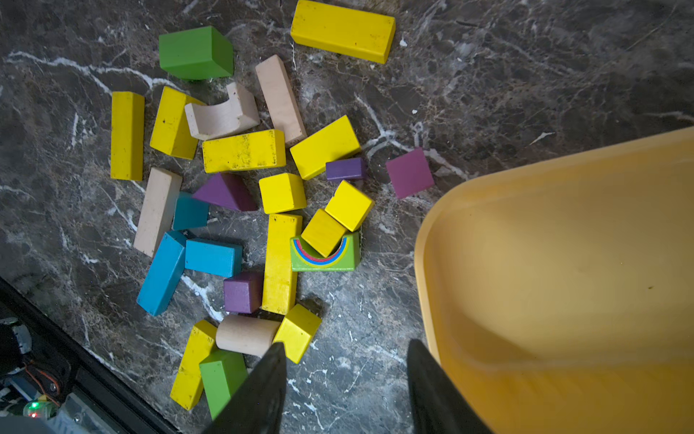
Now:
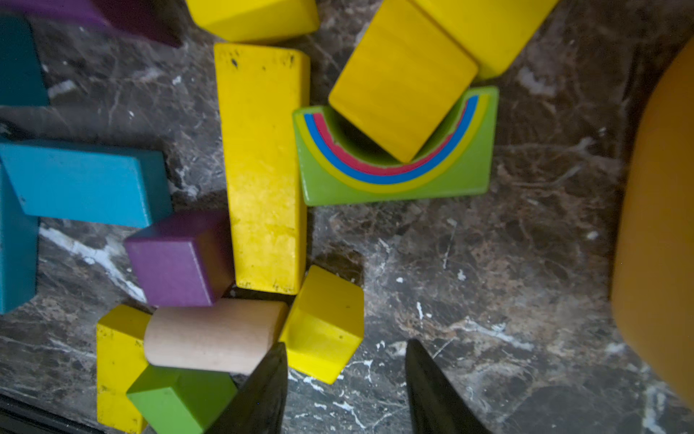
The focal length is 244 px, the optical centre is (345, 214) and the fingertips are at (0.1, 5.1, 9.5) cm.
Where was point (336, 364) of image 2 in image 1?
[299, 350]
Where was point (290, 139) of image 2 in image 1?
[289, 246]
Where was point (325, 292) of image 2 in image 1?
[299, 315]
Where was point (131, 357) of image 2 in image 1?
[202, 348]
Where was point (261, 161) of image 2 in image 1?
[279, 253]
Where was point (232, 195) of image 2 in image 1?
[266, 266]
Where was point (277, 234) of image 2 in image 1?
[282, 284]
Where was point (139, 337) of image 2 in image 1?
[210, 335]
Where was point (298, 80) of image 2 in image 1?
[295, 226]
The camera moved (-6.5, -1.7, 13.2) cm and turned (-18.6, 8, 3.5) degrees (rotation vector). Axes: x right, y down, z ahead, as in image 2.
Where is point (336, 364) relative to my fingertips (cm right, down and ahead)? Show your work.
Same point in image 1: (299, 350)
Lens distortion: small
With the camera's turn undone = (299, 350) rotated by (18.6, -8, -3.5) degrees = (275, 265)
Shift in y = 265 - 364 = -99 px
Pixels from centre = 265 - 214 = 51 px
Depth = (focal length * move down - pixels from centre * move ahead) / shift = (244 * (-1.7) - 51 * 13.2) / (-99) = (-414.8 - 673.2) / (-99) = -1088 / (-99) = 11.0 cm
Right of the camera ~ -0.4 cm
Down from the camera ~ 6.3 cm
Offset = (right, down, depth) - fingertips = (-0.4, 6.3, 11.0) - (0.1, 5.1, 9.5) = (-0.5, 1.2, 1.5) cm
Would the fingertips close on that exact spot? maybe
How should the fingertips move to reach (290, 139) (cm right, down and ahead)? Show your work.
Same point in image 1: (289, 246)
Lens distortion: small
With the camera's turn undone = (289, 246) rotated by (18.6, -8, -3.5) degrees = (251, 170)
Shift in x = 251 - 290 = -39 px
Pixels from centre = 251 - 345 = -94 px
Depth = (focal length * move right - pixels from centre * move ahead) / shift = (244 * (-6.5) - (-94) * 13.2) / (-39) = (-1586 - (-1240.8)) / (-39) = -345.2 / (-39) = 8.9 cm
Right of the camera ~ -2.0 cm
Down from the camera ~ -2.6 cm
Offset = (right, down, depth) - fingertips = (-2.0, -2.6, 8.9) - (0.1, 5.1, 9.5) = (-2.1, -7.7, -0.6) cm
Would the fingertips close on that exact spot? no
